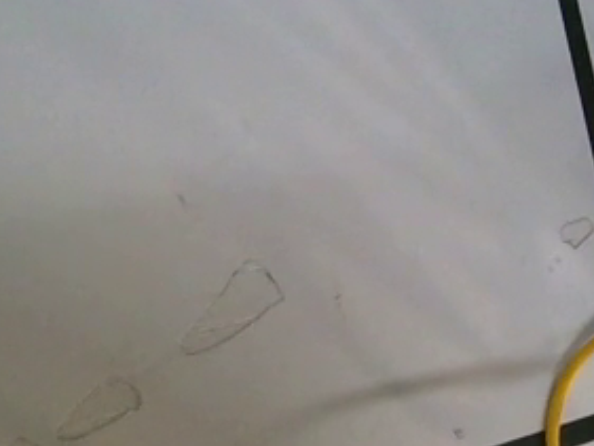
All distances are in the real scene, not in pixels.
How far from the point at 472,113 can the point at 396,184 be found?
0.018m

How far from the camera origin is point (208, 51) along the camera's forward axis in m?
0.114

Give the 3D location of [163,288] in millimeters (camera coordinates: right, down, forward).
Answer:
(-17, 8, 106)

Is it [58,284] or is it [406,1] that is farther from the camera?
[406,1]

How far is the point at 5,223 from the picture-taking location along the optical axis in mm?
101

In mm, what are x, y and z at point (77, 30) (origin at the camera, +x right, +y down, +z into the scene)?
(-27, -24, 108)

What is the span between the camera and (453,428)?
117 millimetres

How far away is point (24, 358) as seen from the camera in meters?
0.099

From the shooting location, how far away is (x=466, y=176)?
12.4 cm

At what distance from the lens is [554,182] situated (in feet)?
0.426

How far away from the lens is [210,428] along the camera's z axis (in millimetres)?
105

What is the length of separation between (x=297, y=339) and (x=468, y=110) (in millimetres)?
44

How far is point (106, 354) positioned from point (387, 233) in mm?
42

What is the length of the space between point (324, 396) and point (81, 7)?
5.9 cm

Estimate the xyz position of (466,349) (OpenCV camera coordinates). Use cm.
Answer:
(2.5, 1.8, 11.9)

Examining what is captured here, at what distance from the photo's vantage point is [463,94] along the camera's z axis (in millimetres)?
127

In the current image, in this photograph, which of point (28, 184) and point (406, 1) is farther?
point (406, 1)

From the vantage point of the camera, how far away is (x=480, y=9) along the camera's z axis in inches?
5.13

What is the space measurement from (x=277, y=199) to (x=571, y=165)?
0.162 ft

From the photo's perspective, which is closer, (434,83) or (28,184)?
(28,184)
